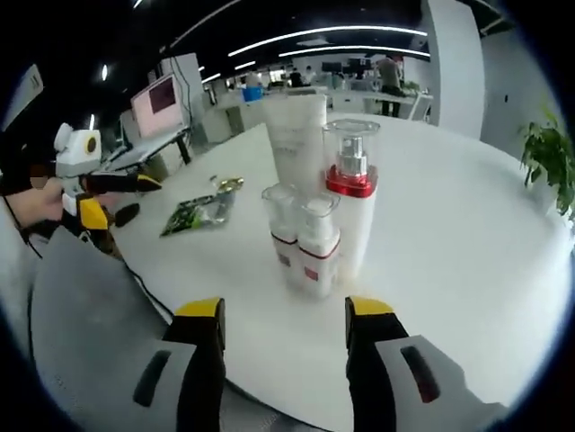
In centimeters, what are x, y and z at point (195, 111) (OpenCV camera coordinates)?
(-181.5, -214.9, 312.8)

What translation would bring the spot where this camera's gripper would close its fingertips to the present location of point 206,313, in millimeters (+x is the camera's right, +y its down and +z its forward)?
(-52, -5, -43)

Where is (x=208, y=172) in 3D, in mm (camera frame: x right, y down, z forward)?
(-230, -136, 534)

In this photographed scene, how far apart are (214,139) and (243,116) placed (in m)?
0.864

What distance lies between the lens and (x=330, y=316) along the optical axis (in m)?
0.178

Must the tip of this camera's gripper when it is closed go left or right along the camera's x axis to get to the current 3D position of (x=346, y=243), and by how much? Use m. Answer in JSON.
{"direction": "right", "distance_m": 0.042}

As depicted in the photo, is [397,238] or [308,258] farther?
[397,238]

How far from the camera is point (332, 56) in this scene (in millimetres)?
3139

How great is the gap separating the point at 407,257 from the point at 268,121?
230 millimetres

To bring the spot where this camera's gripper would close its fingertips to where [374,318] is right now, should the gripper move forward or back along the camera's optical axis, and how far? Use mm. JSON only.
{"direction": "back", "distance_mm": 52}

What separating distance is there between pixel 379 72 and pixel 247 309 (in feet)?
14.960

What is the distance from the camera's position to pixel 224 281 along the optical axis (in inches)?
9.16

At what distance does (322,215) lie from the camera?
0.124 m

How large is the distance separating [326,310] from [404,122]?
96.4 cm

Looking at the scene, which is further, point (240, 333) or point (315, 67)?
point (315, 67)

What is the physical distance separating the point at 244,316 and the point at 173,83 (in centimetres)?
77.1

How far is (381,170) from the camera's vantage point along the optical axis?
0.386m

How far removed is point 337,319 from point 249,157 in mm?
517

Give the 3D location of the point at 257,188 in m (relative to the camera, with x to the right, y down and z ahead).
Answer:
(-0.059, -0.061, 0.402)

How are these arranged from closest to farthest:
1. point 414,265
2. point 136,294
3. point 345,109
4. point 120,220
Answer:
1. point 414,265
2. point 136,294
3. point 120,220
4. point 345,109

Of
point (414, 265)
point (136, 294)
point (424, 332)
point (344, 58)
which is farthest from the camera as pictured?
point (344, 58)

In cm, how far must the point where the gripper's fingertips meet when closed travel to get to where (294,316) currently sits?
7.7

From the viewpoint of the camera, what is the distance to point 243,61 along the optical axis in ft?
11.573

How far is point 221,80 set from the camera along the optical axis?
3.849 m

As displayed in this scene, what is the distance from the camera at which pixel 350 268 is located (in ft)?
0.604

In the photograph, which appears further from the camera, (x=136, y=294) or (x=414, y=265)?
(x=136, y=294)

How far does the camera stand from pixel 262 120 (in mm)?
2634
